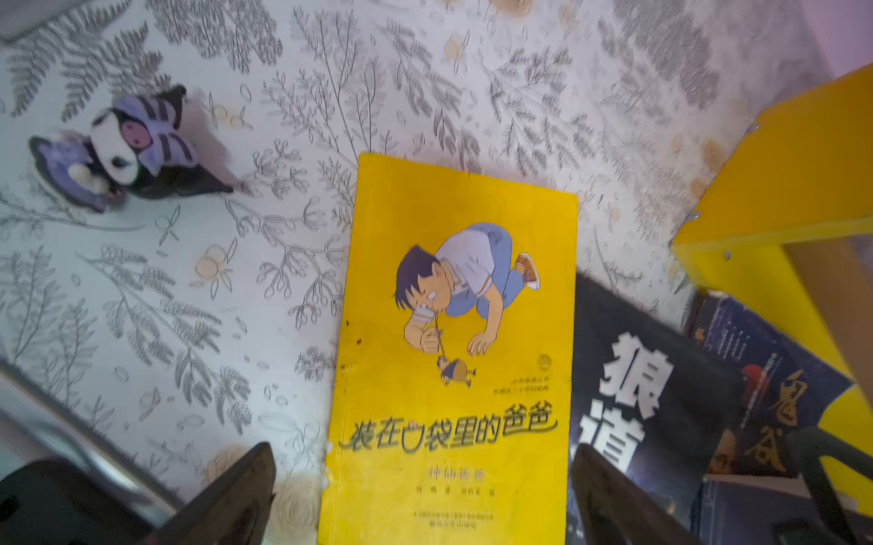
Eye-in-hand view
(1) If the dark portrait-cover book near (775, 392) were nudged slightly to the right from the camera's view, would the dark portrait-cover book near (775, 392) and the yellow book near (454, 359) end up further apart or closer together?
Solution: further apart
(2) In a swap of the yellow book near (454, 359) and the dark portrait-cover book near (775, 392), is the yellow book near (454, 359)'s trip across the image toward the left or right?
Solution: right
